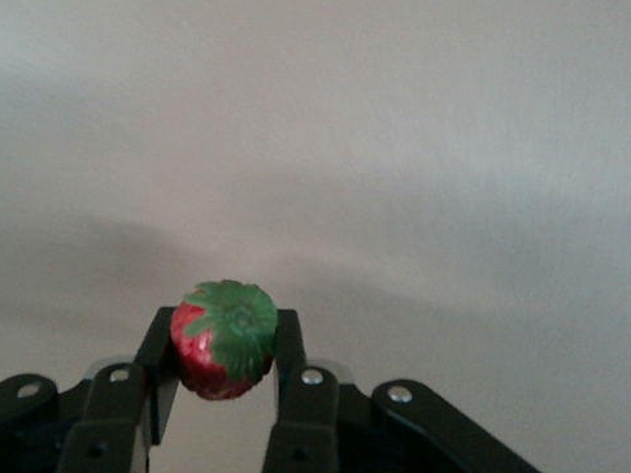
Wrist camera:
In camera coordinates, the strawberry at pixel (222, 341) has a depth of 0.127 metres.
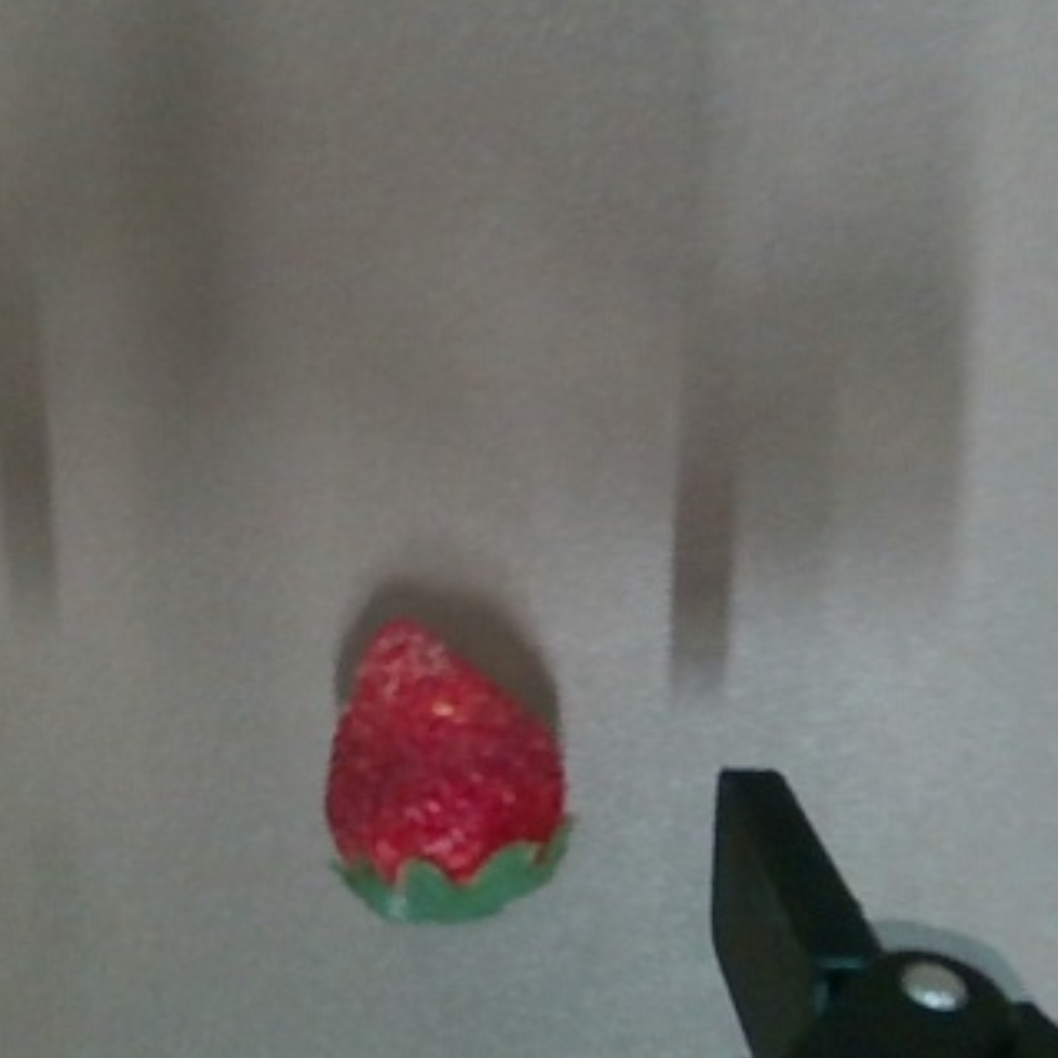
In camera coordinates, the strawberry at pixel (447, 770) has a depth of 0.156 metres.
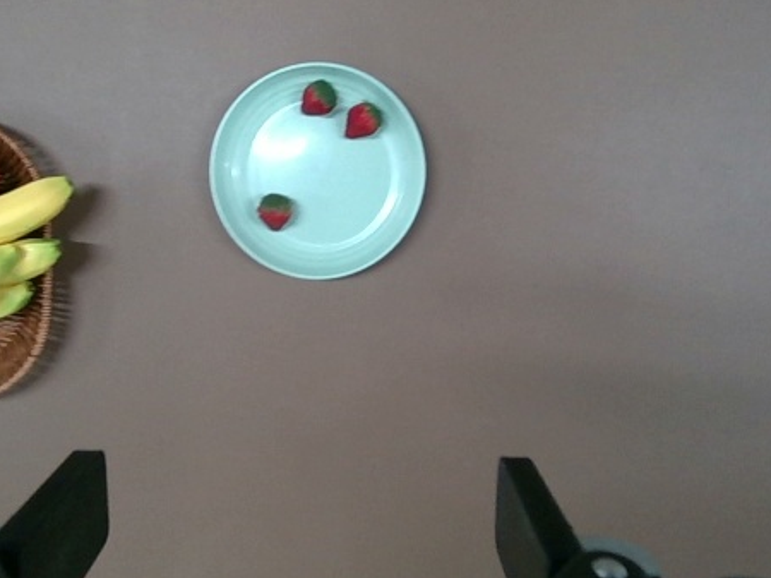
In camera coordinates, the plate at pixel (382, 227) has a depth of 0.623 metres.
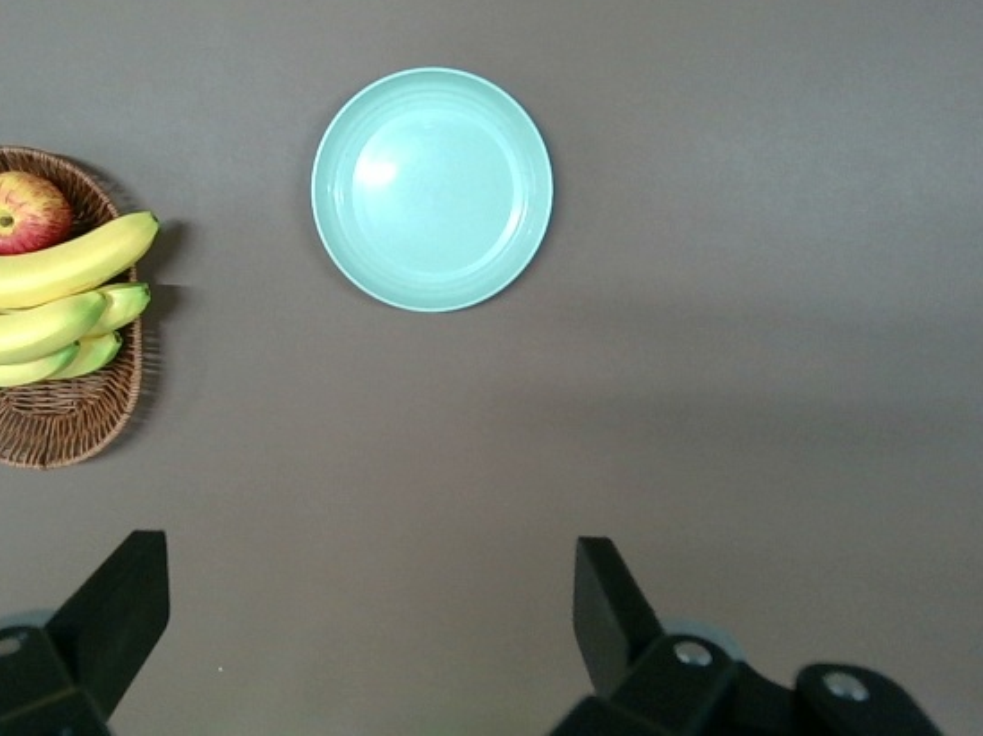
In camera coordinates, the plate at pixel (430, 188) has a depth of 0.586 metres.
